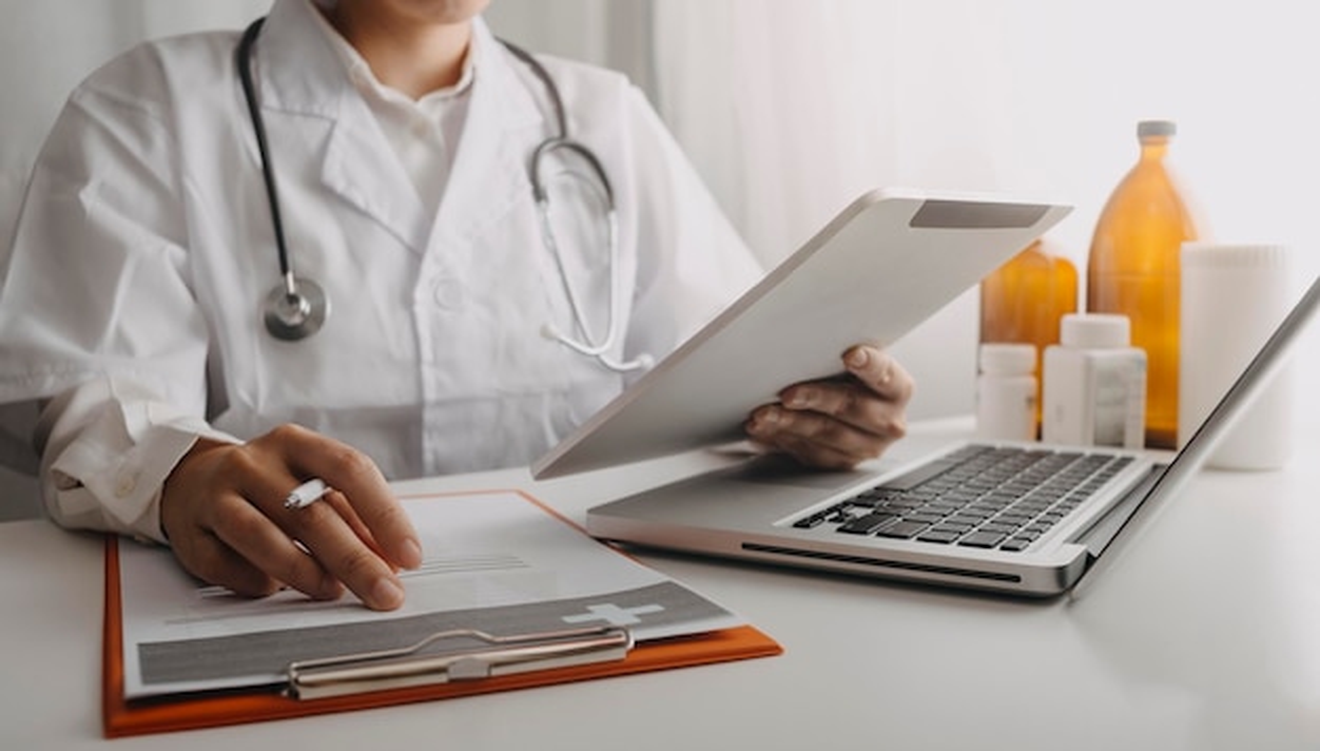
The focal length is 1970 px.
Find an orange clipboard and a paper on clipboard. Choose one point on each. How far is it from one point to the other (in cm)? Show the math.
Orange clipboard: at (304, 707), depth ≈ 61.6 cm
Paper on clipboard: at (448, 593), depth ≈ 72.9 cm
Difference across the image ≈ 4.0 cm
Depth difference = 72.9 - 61.6 = 11.3 cm
Distance = √(difference across the image² + depth difference²) = √(4.0² + 11.3²) = 12.0 cm
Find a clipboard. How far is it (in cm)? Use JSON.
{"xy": [405, 669], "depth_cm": 63.0}
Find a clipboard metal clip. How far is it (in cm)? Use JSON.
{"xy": [456, 661], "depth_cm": 63.6}
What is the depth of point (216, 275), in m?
1.108
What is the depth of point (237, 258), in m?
1.127
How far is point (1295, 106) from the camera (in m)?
1.349
